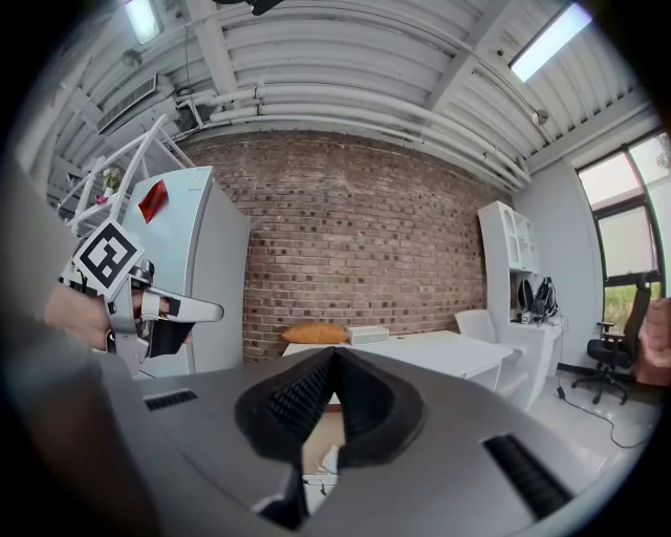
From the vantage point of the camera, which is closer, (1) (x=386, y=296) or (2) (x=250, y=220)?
(2) (x=250, y=220)

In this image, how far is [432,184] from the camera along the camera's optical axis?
1.315 m

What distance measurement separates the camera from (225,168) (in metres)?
1.052

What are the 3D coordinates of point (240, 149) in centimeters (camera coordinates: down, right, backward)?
(-109.5, -88.2, -108.8)

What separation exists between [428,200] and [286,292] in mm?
1440

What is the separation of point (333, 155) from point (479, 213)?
159.5cm

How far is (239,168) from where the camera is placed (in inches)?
42.03

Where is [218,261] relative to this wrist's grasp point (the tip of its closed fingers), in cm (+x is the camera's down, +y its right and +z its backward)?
(-9.3, -53.6, -51.2)

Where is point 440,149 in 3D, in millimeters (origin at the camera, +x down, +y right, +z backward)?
(-1257, 1066, -1229)

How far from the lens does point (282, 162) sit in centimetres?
112.2

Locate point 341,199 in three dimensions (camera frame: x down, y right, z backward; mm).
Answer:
(-540, 24, -1149)

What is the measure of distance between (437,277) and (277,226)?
1.333 m

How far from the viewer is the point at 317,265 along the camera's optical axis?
1070 millimetres

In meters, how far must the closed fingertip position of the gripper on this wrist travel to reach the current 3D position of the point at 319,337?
0.830

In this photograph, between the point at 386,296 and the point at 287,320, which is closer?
the point at 287,320

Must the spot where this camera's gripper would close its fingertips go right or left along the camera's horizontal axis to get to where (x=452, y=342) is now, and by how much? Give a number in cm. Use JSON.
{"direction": "right", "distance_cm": 75.1}

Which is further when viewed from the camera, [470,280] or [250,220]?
[470,280]

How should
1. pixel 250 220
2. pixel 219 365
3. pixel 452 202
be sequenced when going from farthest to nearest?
pixel 452 202
pixel 250 220
pixel 219 365

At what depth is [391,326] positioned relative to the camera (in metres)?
1.100

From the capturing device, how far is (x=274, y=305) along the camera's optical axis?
1.001 meters

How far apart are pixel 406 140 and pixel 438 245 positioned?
3.740 feet

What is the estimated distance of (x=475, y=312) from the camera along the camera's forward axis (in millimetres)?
1124

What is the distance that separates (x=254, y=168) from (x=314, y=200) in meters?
0.608

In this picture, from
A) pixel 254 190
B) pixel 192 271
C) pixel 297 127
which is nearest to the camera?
pixel 192 271

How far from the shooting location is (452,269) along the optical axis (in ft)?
4.065

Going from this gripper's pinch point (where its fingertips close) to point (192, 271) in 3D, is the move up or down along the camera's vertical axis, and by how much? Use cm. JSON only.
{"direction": "up", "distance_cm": 5.0}

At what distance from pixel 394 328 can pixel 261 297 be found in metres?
0.976
